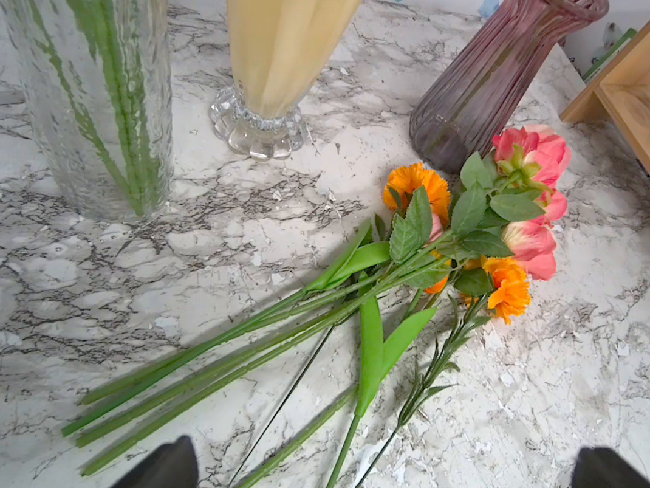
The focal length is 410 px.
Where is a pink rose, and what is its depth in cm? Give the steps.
Position in the image: (530, 239)
Edge pixels: (518, 222), (553, 275)
Size in pixels = sqrt((553 - 518)**2 + (275 - 222)**2) = 64 px
Real size ~ 5.9 cm
Depth = focal length * real size / size in pixels = 410 * 5.9 / 64 = 37.8 cm
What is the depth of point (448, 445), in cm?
34.6
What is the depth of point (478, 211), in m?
0.40
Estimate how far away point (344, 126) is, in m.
0.47
